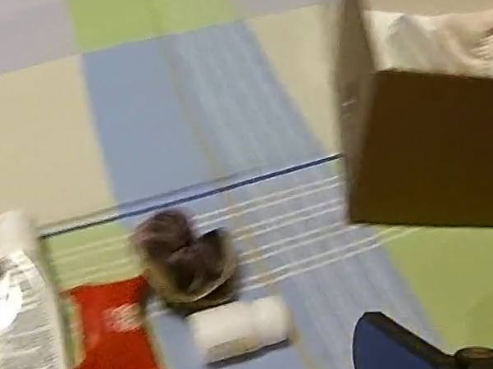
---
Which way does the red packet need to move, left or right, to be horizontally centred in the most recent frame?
right

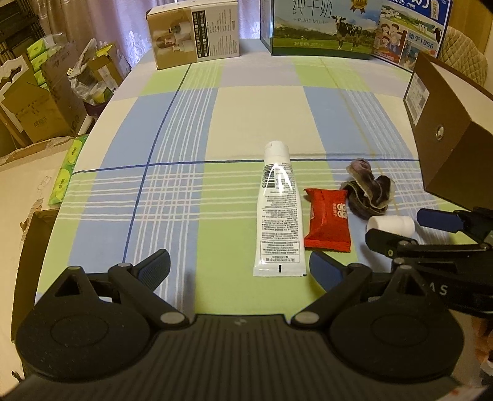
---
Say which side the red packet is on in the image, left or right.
right

